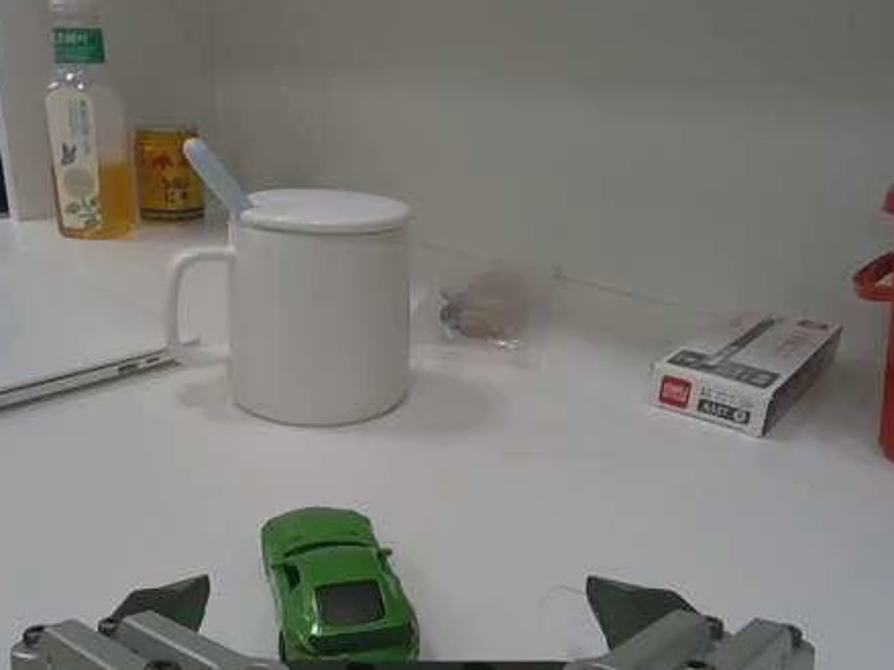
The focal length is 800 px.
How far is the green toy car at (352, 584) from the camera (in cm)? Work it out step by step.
True size ≈ 3.6 cm
Endpoints: (273, 599), (398, 576)
Apparent size = √((398 - 273)² + (599 - 576)²) = 127 px
Depth = focal length · true size / apparent size = 800 · 3.6 / 127 = 22.7 cm
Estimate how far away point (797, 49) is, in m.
0.476
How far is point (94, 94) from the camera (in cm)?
67.4
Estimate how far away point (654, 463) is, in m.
0.351
